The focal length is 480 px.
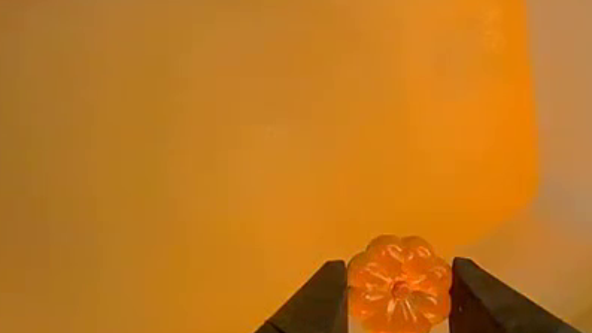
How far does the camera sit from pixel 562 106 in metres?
0.194

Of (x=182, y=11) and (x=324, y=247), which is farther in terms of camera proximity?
(x=324, y=247)

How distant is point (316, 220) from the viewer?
17.6cm

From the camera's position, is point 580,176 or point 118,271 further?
point 580,176

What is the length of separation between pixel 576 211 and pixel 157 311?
0.579ft

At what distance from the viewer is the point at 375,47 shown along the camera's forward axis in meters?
0.166

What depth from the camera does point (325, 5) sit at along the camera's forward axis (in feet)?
0.512

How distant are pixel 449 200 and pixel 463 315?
0.372 ft

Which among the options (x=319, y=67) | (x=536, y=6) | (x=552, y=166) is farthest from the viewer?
(x=552, y=166)

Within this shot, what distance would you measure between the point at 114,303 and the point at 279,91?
0.084 metres

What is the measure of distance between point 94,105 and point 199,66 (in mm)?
30

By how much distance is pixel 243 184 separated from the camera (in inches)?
6.37

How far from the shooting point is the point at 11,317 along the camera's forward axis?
0.146 m

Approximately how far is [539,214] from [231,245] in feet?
0.463

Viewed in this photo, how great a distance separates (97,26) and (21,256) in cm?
6.7

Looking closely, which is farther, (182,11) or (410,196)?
(410,196)

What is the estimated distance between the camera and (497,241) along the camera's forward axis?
0.208m

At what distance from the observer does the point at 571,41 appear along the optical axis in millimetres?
179

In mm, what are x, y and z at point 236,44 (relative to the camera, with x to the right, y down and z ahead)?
(-17, -36, 150)

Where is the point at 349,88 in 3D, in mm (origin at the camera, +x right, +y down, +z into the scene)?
(19, -26, 167)

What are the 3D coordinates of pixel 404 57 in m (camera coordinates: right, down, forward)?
(0.039, -0.039, 0.171)

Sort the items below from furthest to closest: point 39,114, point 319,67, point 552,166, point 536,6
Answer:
point 552,166 > point 536,6 > point 319,67 > point 39,114

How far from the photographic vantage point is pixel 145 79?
0.143 meters
